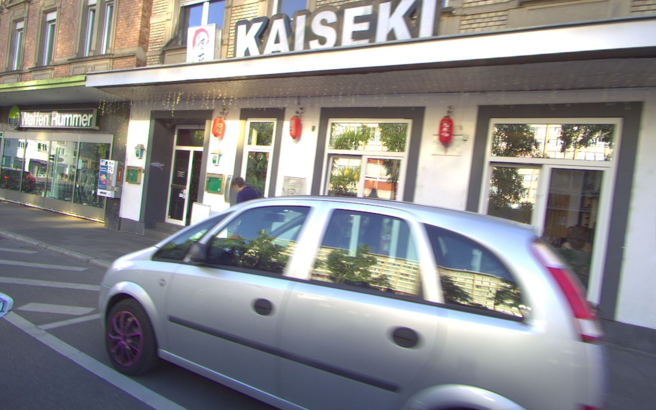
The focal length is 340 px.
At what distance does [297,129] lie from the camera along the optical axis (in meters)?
7.09

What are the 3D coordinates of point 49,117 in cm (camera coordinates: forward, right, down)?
(1138, -945, -313)

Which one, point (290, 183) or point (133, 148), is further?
point (133, 148)

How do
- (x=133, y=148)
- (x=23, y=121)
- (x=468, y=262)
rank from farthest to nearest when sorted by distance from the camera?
(x=23, y=121), (x=133, y=148), (x=468, y=262)

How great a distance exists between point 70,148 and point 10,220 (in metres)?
3.40

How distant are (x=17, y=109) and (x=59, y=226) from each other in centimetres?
626

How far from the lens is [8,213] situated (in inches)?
434

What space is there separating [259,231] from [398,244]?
229 cm

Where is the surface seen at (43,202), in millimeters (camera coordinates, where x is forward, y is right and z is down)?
(11710, -9937, -401)

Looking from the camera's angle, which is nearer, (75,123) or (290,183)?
(290,183)

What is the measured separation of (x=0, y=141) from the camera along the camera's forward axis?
43.9ft

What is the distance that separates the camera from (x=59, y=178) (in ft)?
39.0

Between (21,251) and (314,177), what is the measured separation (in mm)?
5816

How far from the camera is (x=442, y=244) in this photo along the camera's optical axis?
6.13 ft

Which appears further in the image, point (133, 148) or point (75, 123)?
point (75, 123)

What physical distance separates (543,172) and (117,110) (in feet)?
36.0

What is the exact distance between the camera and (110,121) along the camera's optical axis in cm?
1013

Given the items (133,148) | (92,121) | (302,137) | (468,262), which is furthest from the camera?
(92,121)

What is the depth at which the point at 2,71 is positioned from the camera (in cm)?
1392

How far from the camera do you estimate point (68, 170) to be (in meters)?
12.2

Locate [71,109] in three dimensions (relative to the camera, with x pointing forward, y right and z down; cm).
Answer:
(1118, -856, -334)

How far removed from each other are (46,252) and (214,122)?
4258mm

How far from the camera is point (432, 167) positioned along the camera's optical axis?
603 centimetres
